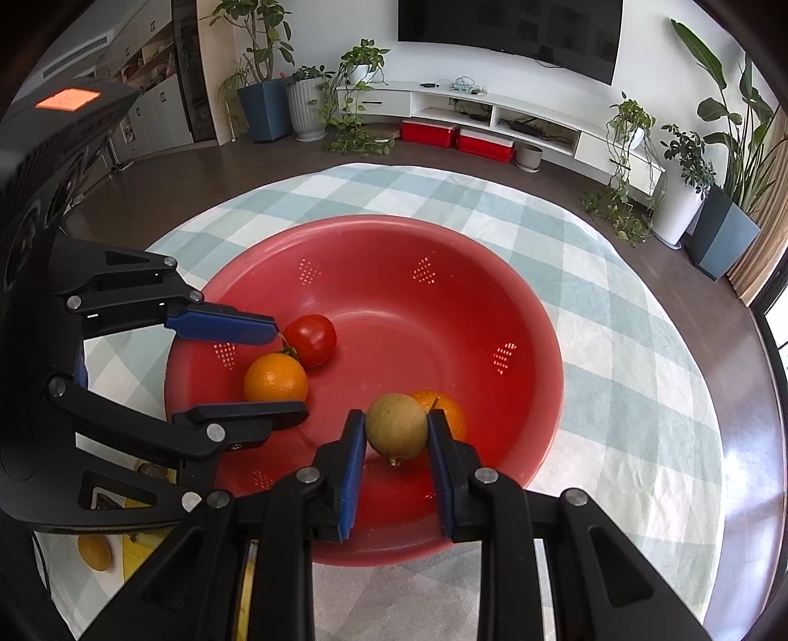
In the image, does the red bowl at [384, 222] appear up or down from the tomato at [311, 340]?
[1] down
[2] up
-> [2]
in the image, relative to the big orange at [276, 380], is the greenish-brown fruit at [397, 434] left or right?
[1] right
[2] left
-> [1]
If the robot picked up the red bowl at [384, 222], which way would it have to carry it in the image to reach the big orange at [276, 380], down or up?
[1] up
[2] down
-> [2]
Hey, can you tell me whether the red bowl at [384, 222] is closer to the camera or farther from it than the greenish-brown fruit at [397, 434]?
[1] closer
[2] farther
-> [2]
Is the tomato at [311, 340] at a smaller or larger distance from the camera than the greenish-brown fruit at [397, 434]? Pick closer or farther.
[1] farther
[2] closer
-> [1]
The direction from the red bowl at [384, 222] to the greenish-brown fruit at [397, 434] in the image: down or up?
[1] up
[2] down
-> [2]
